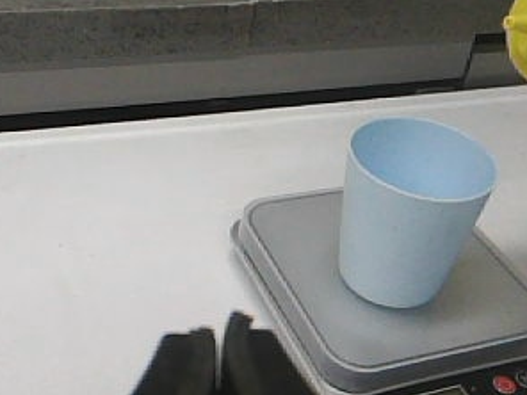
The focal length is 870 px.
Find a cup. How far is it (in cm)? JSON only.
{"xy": [417, 212], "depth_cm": 41.6}
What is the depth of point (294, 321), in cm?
46.8
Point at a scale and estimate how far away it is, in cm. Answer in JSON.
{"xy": [495, 310], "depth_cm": 47.8}
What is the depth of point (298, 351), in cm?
46.3
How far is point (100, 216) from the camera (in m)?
0.571
